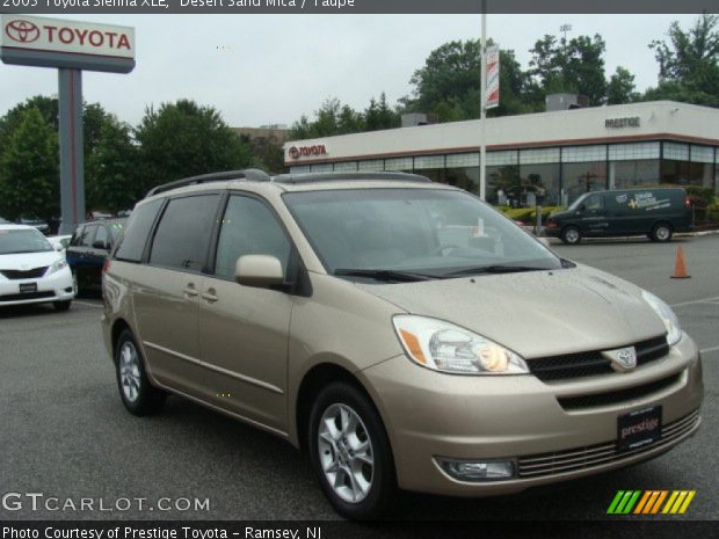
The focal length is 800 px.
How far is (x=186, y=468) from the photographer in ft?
16.0

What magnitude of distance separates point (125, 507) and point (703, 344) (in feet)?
21.7

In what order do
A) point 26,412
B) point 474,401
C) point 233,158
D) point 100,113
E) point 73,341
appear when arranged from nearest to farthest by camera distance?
point 474,401, point 26,412, point 73,341, point 233,158, point 100,113

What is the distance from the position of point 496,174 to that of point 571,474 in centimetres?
4079

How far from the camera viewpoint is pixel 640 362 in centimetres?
382

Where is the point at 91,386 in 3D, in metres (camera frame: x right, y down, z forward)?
(-2.44, 1.07, 7.28)

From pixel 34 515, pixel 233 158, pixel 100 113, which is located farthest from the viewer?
pixel 100 113

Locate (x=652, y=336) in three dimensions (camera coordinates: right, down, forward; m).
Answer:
(1.43, 0.33, 3.92)

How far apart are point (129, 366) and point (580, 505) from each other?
3.71 meters

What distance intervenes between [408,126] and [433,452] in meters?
47.4

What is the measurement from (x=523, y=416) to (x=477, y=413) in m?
0.20

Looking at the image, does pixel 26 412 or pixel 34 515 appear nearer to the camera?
pixel 34 515

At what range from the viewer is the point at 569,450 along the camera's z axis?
138 inches

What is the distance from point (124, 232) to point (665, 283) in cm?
1161

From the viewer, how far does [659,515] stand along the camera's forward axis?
13.0 feet

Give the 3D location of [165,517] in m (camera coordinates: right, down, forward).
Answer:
(-1.00, 1.27, 4.11)

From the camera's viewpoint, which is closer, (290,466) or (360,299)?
(360,299)

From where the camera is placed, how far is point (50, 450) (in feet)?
17.4

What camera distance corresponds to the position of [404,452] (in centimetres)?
357

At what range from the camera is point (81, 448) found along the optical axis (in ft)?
17.5

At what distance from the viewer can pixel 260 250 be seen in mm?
4829

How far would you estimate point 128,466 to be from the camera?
494 cm

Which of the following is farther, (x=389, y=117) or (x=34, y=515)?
(x=389, y=117)
